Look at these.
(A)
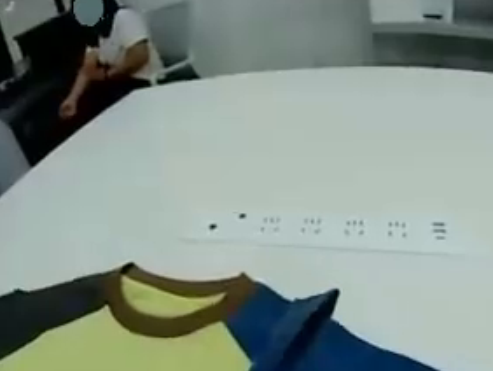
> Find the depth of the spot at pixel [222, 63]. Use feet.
8.4 ft
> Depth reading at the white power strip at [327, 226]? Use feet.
1.2 ft
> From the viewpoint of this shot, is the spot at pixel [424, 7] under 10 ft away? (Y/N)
Y
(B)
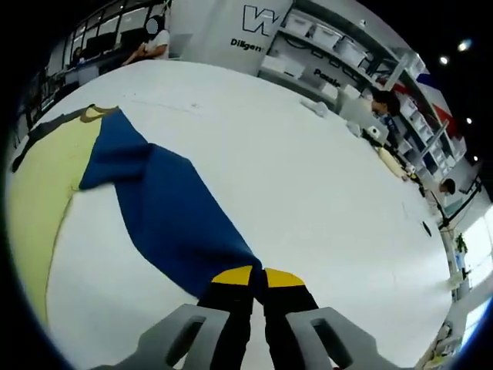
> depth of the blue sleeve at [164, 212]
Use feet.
0.5 ft
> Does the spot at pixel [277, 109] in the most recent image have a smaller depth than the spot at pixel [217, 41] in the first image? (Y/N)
Y
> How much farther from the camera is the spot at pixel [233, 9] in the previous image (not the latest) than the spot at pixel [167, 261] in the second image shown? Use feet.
7.3 ft
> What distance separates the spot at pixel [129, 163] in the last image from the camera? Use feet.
0.5 ft
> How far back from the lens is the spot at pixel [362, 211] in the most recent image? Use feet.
0.9 ft
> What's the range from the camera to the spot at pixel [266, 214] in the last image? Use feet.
0.7 ft
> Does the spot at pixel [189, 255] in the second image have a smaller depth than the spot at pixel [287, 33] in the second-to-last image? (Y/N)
Y
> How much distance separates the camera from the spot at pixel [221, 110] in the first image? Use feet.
2.3 ft
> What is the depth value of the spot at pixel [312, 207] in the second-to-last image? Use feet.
1.3 ft
